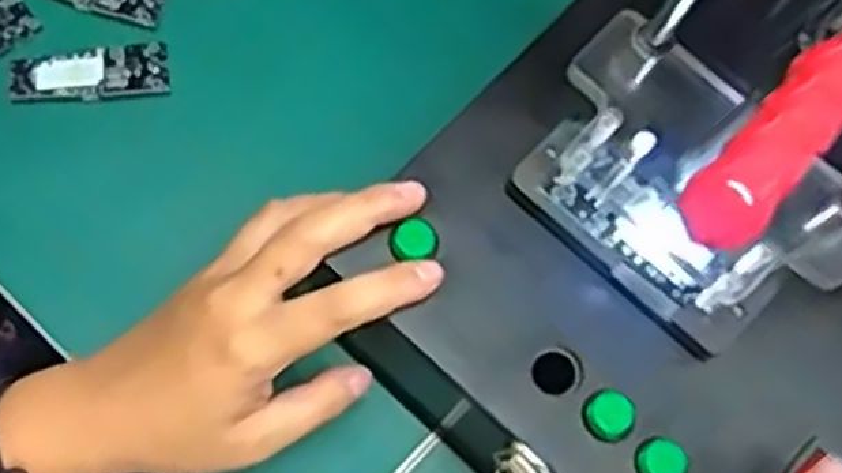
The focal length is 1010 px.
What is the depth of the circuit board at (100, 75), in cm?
47.0
